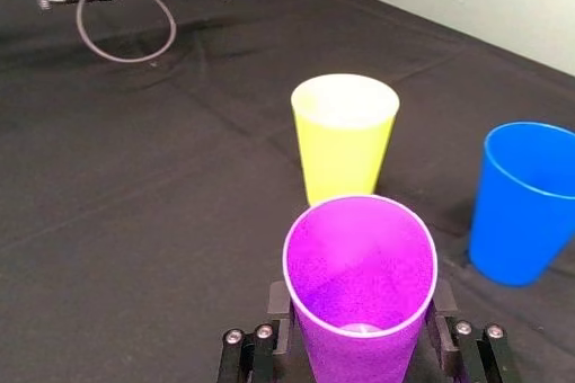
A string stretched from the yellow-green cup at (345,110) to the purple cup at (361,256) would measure 12.7 cm.
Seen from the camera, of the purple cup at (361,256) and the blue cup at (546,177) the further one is the blue cup.
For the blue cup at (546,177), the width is 5.9 cm.
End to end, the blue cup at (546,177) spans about 9.4 cm.
